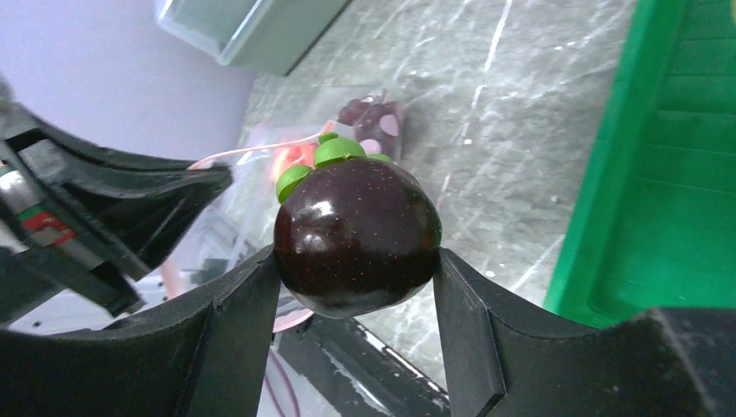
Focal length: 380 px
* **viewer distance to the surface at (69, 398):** 0.049 m
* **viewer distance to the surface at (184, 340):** 0.071 m
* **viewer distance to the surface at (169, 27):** 0.530 m
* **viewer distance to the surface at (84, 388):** 0.051 m
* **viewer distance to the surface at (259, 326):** 0.116 m
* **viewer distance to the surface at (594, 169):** 0.267 m
